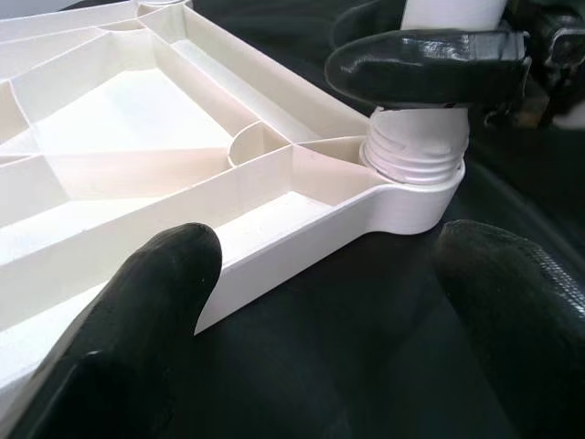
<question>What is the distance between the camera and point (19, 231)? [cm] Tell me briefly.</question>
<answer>From the viewpoint of this photo, point (19, 231) is 18.2 centimeters away.</answer>
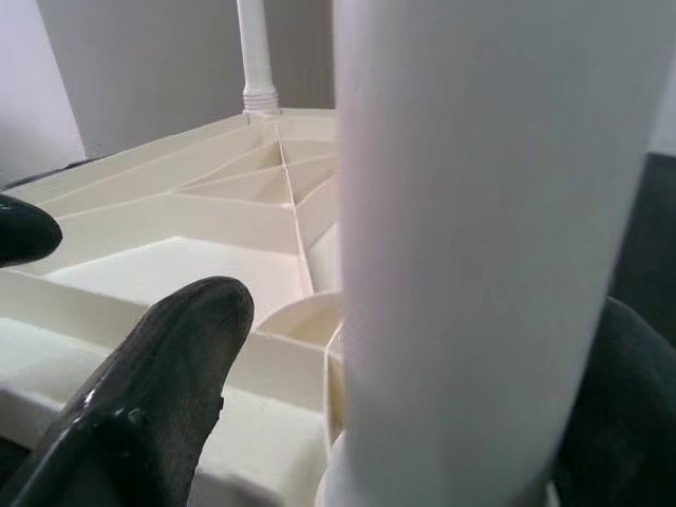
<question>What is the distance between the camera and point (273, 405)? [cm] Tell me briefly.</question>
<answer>From the viewpoint of this photo, point (273, 405) is 14.3 centimeters away.</answer>
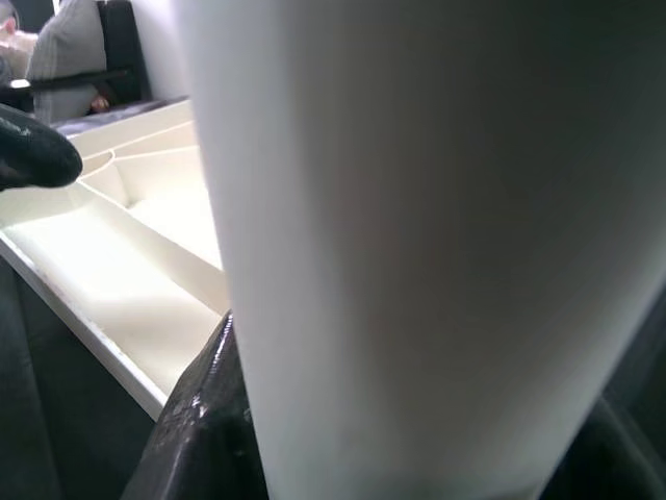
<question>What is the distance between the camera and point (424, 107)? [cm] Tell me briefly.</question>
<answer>From the viewpoint of this photo, point (424, 107) is 4.4 centimeters away.</answer>
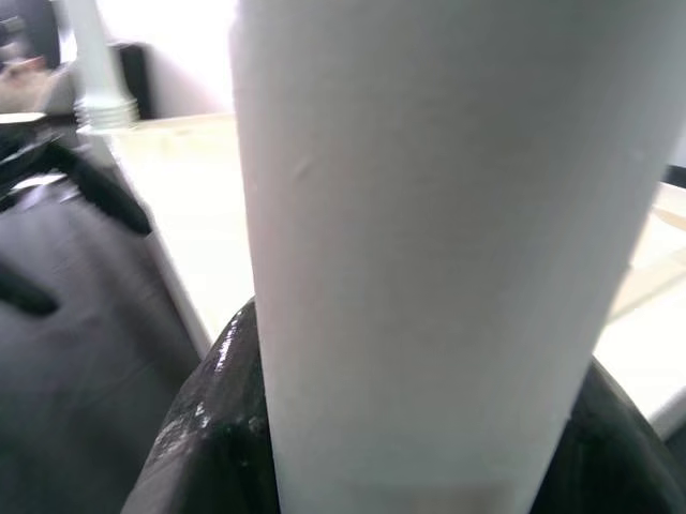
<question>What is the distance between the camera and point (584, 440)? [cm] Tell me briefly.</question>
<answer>From the viewpoint of this photo, point (584, 440) is 5.8 centimeters away.</answer>
